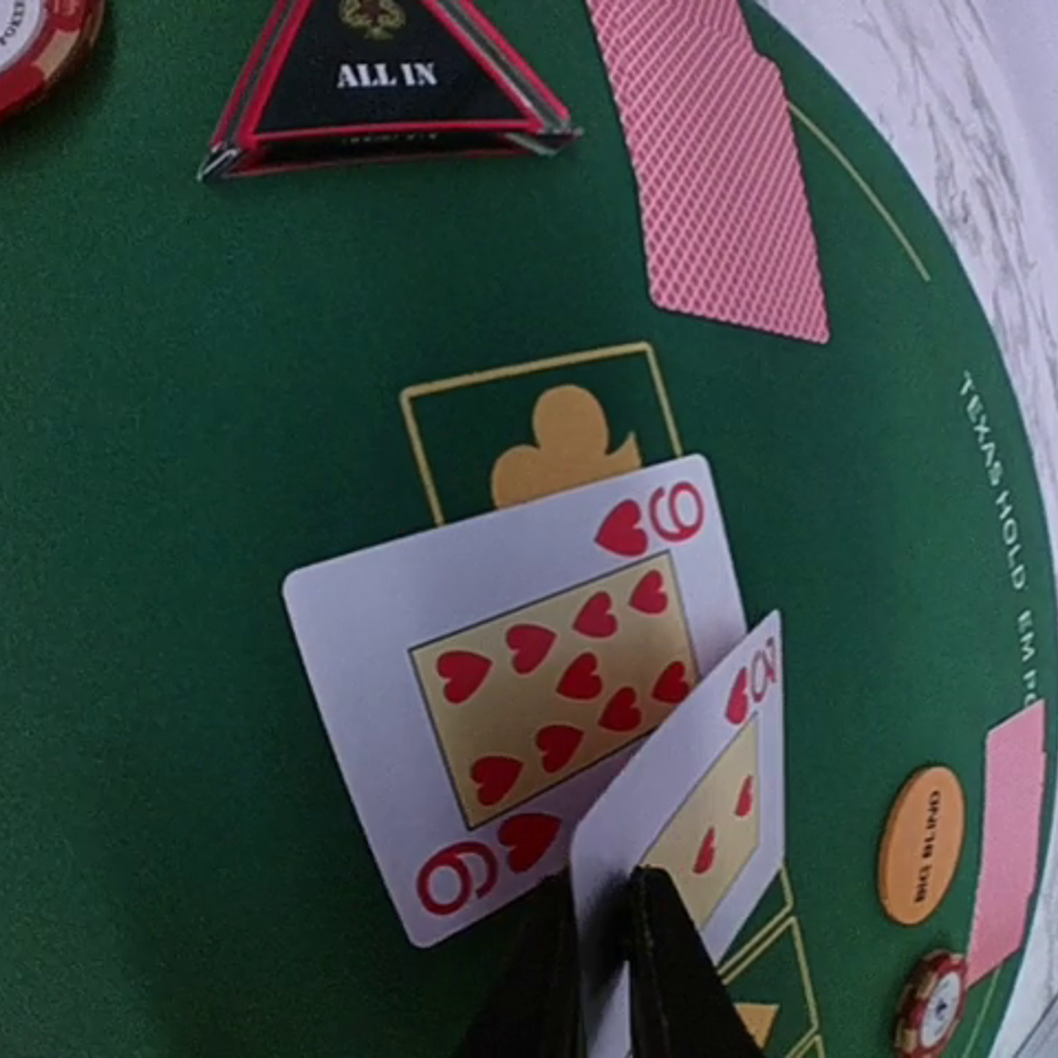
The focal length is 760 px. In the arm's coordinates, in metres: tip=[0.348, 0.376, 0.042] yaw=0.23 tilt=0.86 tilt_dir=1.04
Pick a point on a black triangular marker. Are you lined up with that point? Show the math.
Black triangular marker: at (347, 78)
Spot straight below the gripper: (599, 905)
Error right in the image ≈ -0.034 m
Error up in the image ≈ 0.126 m
Image right, in the arm's axes = (cos(yaw), sin(yaw)) = (cos(0.23), sin(0.23)) = (0.974, 0.228)
Image up, in the arm's axes = (-sin(yaw), cos(yaw)) = (-0.228, 0.974)
Move = error right · image right + error up · image up = -0.034 · (0.974, 0.228) + 0.126 · (-0.228, 0.974) = (-0.062, 0.115) m
Target = tip + move = (0.348, 0.376) + (-0.062, 0.115) = (0.286, 0.491) m
Length of the move = √((-0.062)² + 0.115²) = 0.131 m
Lined up (within 0.02 m)? 0.131 ≥ 0.02, so no
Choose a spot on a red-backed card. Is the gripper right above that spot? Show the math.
Red-backed card: at (726, 214)
Spot straight below the gripper: (599, 905)
Error right in the image ≈ 0.060 m
Error up in the image ≈ 0.132 m
Image right, in the arm's axes = (cos(yaw), sin(yaw)) = (cos(0.23), sin(0.23)) = (0.974, 0.228)
Image up, in the arm's axes = (-sin(yaw), cos(yaw)) = (-0.228, 0.974)
Move = error right · image right + error up · image up = 0.060 · (0.974, 0.228) + 0.132 · (-0.228, 0.974) = (0.028, 0.142) m
Target = tip + move = (0.348, 0.376) + (0.028, 0.142) = (0.376, 0.518) m
Length of the move = √(0.028² + 0.142²) = 0.145 m
Lined up (within 0.02 m)? 0.145 ≥ 0.02, so no
